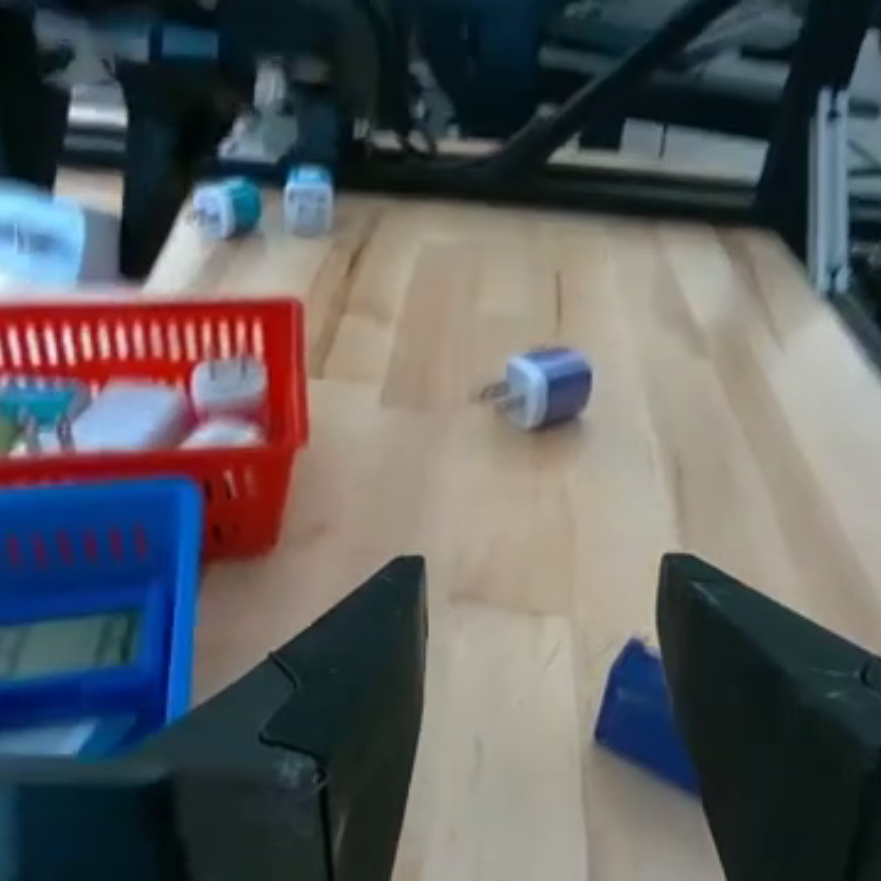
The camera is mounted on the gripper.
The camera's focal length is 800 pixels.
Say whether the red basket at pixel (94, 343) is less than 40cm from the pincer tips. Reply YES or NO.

YES.

